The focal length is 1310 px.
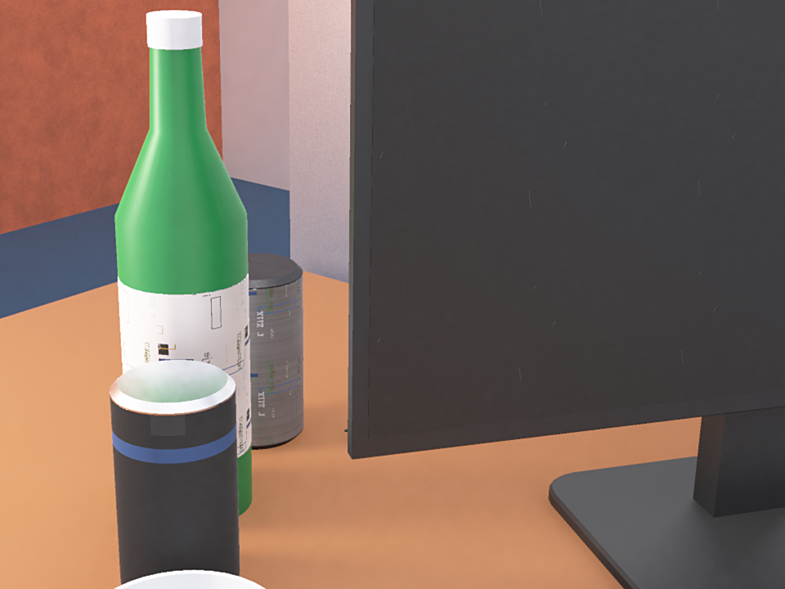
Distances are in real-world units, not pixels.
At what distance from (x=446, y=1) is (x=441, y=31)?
0.048 ft

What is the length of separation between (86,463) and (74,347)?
212mm

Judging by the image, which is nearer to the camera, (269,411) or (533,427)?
(533,427)

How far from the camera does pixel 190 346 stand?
0.751 meters

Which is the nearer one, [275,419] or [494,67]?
[494,67]

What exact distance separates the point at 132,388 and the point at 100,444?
0.228m

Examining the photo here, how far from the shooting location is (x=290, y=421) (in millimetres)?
895

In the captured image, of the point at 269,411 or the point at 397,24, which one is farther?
the point at 269,411

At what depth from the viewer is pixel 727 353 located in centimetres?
74.7

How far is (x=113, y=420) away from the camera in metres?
0.687

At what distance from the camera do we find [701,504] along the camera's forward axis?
80.9 centimetres

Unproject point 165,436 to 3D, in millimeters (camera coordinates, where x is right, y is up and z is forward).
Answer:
(-116, -72, 670)

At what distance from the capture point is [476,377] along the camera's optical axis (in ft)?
2.305

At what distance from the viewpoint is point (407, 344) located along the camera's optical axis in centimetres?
68.4

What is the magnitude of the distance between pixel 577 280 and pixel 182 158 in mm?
228

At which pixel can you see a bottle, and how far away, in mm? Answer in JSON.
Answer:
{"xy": [185, 234], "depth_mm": 729}

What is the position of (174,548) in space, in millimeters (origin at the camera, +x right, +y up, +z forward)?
(-115, -134, 692)

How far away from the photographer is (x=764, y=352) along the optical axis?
2.474 ft
